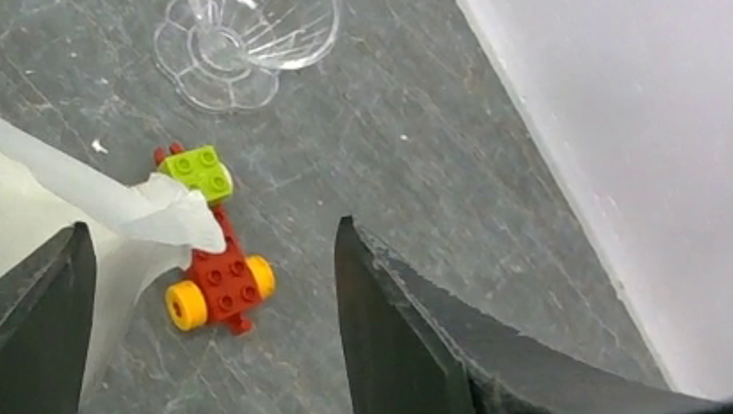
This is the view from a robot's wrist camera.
Prompt: farther from camera: the point at (95,39) than the point at (525,208)? Return a boolean.
Response: False

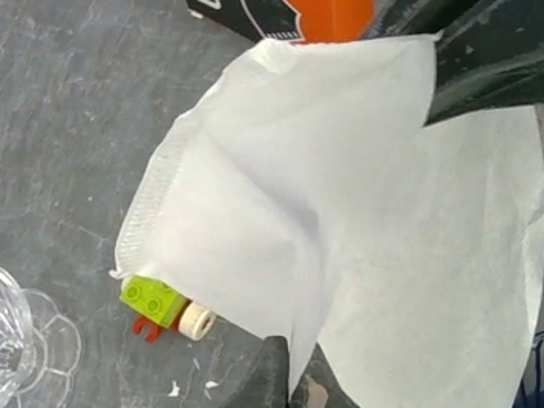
Prompt: farther from camera: the point at (157,299) than the point at (219,118)? Return a boolean.
Response: True

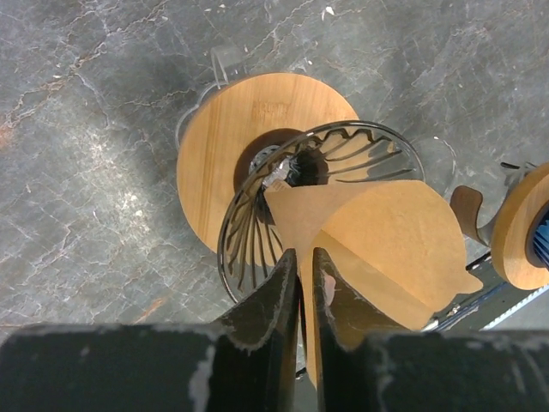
Prompt: farther from camera: the point at (539,327) than the point at (3,29)? Return a boolean.
Response: True

